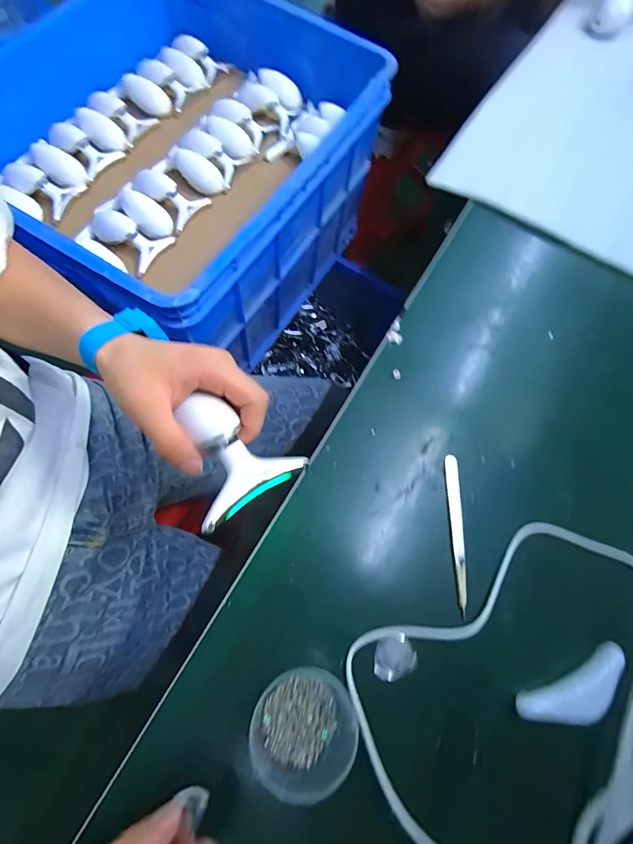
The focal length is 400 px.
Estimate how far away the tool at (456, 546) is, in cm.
33.5
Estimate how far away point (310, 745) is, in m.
0.24
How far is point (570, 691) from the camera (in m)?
0.28
